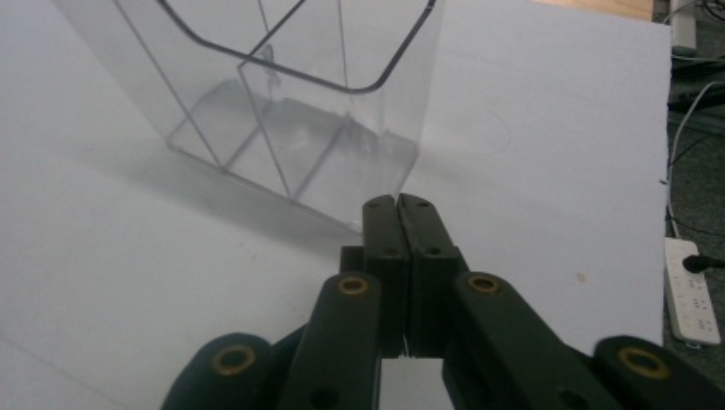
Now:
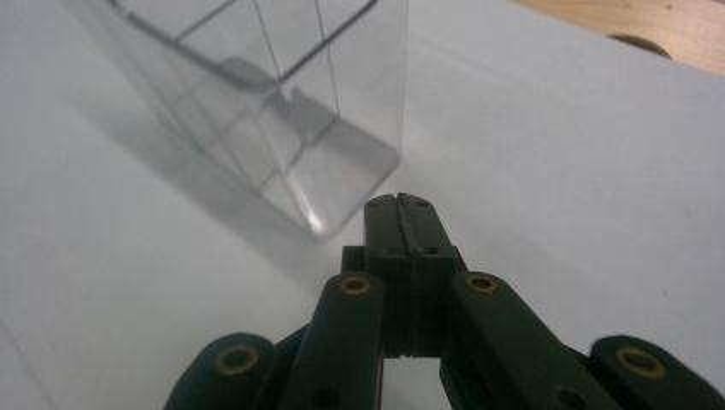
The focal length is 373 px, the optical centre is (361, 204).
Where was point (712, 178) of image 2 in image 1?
[344, 28]
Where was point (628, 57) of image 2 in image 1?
out of view
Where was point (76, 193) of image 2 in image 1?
out of view
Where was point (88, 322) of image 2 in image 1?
out of view
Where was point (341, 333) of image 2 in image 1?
on the gripper
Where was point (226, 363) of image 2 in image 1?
on the gripper
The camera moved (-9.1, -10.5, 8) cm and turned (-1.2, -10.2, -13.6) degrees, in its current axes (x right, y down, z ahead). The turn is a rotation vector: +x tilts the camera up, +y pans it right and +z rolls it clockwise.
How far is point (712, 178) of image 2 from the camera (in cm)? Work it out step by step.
In image 1: (344, 28)
Lens distortion: small
Corrected for the turn = (344, 28) rotated by (1.2, 10.2, 13.6) degrees = (455, 24)
Shift in x = 455 - 712 = -257 px
Pixels from centre = 455 - 361 = 94 px
Depth = (focal length * move right - pixels from centre * move ahead) / shift = (373 * (-9.1) - 94 * 8) / (-257) = (-3394.3 - 752) / (-257) = -4146.3 / (-257) = 16.1 cm
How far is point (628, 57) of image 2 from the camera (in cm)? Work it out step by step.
In image 1: out of view, so can't triangulate
Depth ~ 19.8 cm
